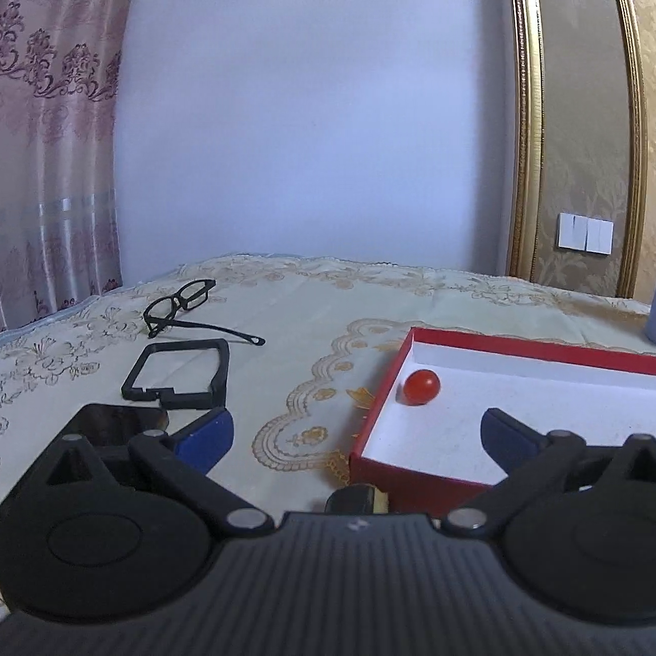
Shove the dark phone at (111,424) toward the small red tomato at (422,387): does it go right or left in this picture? Right
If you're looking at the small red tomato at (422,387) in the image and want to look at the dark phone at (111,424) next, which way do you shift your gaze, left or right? Left
